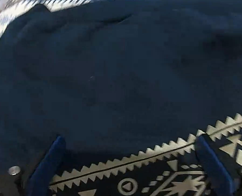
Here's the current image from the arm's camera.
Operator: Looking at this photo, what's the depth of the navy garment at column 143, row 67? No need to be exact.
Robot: The navy garment at column 143, row 67 sits about 5 inches away.
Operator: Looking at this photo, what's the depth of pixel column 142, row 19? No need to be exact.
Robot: Pixel column 142, row 19 sits about 5 inches away.
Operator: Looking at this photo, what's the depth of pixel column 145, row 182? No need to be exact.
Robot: Pixel column 145, row 182 sits about 4 inches away.
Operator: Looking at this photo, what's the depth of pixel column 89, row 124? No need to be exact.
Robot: Pixel column 89, row 124 sits about 4 inches away.
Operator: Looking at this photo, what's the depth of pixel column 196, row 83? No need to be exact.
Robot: Pixel column 196, row 83 sits about 4 inches away.
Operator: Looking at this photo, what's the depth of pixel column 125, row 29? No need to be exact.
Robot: Pixel column 125, row 29 sits about 5 inches away.
